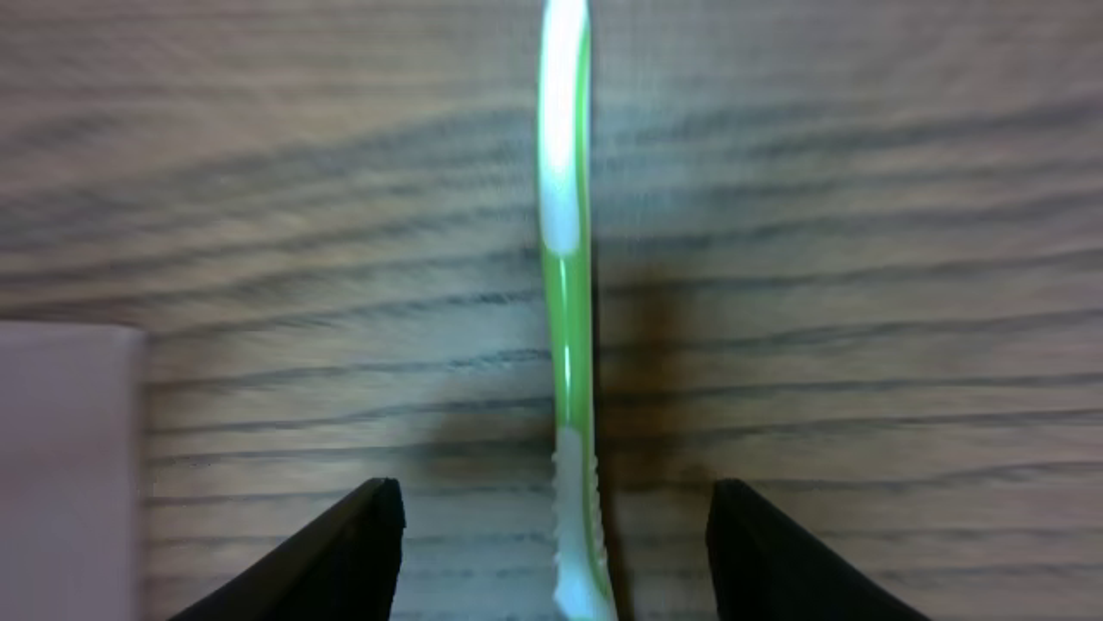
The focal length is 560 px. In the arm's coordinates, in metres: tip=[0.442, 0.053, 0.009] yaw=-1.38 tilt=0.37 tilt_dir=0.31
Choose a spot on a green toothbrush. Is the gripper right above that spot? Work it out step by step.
Green toothbrush: pixel (583, 592)
Going straight down, the gripper lands at: (549, 474)
Offset right in the picture ≈ 0.008 m
Offset up in the picture ≈ -0.024 m
Picture right, in the arm's axes = (cos(yaw), sin(yaw)) = (cos(-1.38), sin(-1.38)) = (0.190, -0.982)
Picture up, in the arm's axes = (-sin(yaw), cos(yaw)) = (0.982, 0.190)
Move = offset right · picture right + offset up · picture up = 0.008 · (0.190, -0.982) + (-0.024) · (0.982, 0.190) = (-0.022, -0.012) m
Goal = tip + move = (0.442, 0.053) + (-0.022, -0.012) = (0.420, 0.041) m
Length of the move = √((-0.022)² + (-0.012)²) = 0.025 m
Lined up (within 0.02 m)? 0.025 ≥ 0.02, so no
